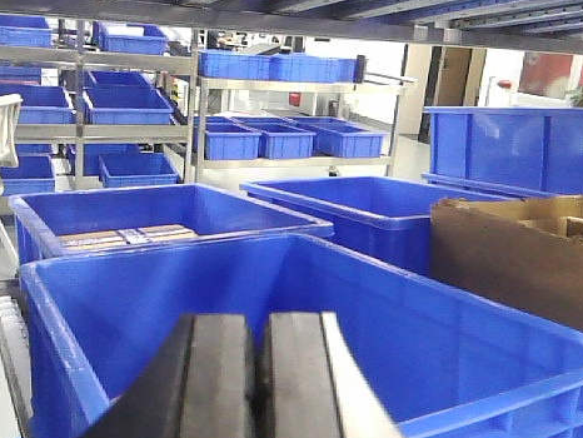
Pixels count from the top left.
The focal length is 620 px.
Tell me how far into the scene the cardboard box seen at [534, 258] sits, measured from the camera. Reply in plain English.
Roughly 706 mm.
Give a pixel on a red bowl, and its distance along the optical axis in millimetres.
This image doesn't seem to have a red bowl in it.
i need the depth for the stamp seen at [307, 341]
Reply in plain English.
I can't spot any stamp.
